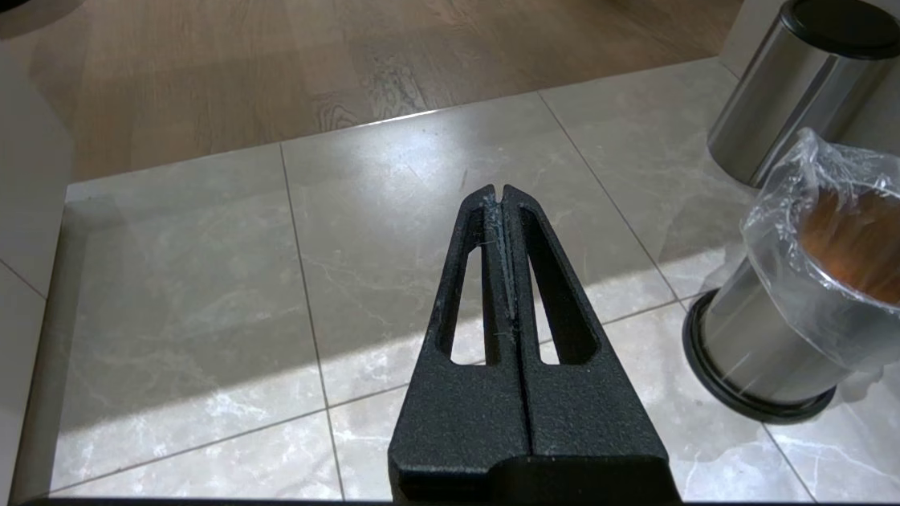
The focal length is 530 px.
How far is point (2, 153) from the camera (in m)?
0.748
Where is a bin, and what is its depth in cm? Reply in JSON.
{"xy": [833, 42], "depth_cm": 85.0}
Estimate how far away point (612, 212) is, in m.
1.025
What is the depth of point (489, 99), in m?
1.253
